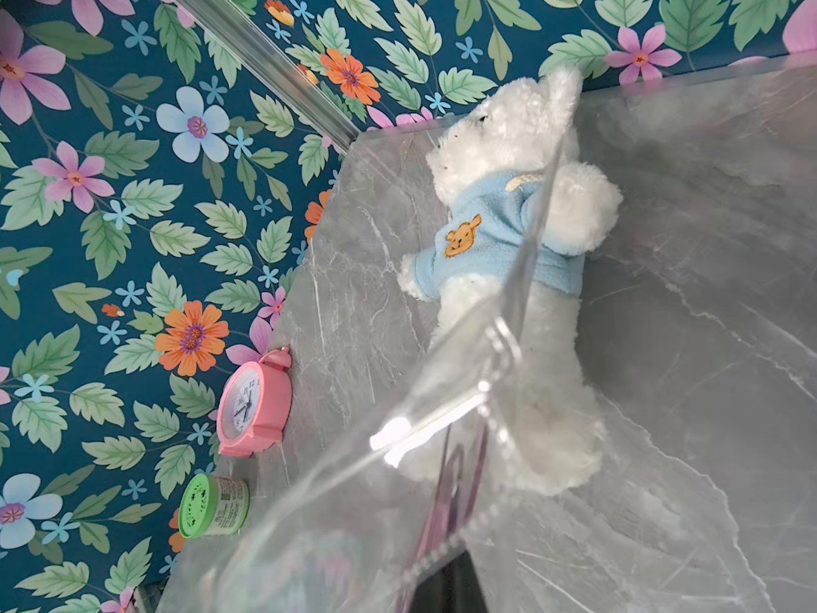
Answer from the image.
Operator: Would panning the wrist camera slightly left bring the pink clock nearer the image centre?
Robot: yes
Operator: Which side of the image has the pink clock in it, right or left?
Robot: left
